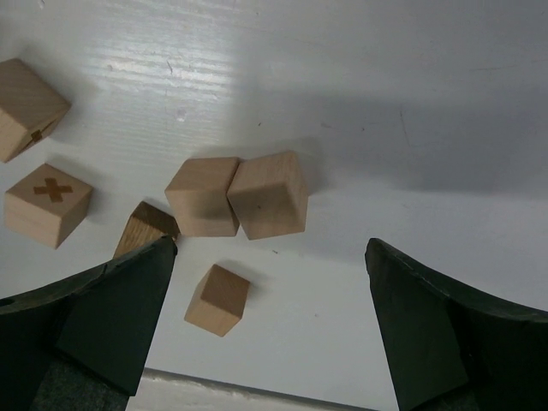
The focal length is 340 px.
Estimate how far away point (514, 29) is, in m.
0.126
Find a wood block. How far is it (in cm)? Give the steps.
Position in the image: (46, 205)
Edges: (29, 236), (61, 171)
Size in pixels = √((61 − 29)² + (236 − 171)²) = 72 px
Physical size ≈ 4.0 cm
Distance from the camera = focal length × physical size ÷ size in pixels = 340 × 4.0 ÷ 72 = 18.9 cm
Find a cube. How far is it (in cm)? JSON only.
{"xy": [267, 192], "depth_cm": 15.0}
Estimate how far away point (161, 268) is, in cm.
13.7
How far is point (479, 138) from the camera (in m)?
0.152
